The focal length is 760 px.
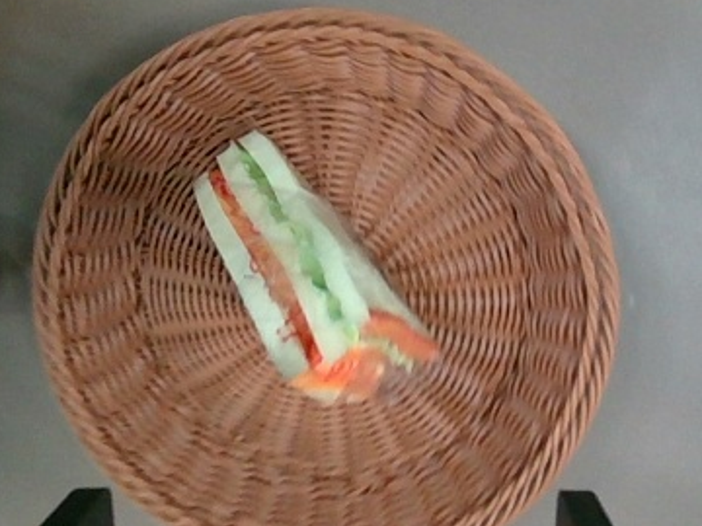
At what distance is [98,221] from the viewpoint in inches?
15.70

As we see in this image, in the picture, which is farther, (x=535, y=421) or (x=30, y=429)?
(x=30, y=429)

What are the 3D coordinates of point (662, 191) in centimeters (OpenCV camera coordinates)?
(16.8, -3.8, 39.7)

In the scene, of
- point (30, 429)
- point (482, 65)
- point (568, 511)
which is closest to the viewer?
point (568, 511)

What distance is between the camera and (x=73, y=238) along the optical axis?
39.1 centimetres

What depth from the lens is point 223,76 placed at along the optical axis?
0.376m

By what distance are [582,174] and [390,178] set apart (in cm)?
10.1

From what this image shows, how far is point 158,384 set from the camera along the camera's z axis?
1.438 feet

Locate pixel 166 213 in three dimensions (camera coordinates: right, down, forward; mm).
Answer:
(-100, -27, 421)

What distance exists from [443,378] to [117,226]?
194 mm

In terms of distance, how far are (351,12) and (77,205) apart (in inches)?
6.52

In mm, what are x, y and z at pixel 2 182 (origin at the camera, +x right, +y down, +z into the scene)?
(-198, -46, 442)

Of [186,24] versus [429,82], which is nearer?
[429,82]

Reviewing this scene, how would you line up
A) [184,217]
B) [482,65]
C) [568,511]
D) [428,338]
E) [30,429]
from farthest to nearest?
[30,429], [184,217], [428,338], [482,65], [568,511]

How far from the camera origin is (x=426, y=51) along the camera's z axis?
1.128 ft

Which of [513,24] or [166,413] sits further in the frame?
[166,413]

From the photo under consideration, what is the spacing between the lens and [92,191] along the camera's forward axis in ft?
1.273

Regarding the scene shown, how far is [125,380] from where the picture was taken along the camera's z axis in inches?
16.76

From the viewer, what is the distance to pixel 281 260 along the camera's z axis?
1.094ft

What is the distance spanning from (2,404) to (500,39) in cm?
36.2

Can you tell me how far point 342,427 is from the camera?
430mm

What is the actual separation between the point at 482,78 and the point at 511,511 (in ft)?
0.710

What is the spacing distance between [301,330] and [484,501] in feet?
0.508
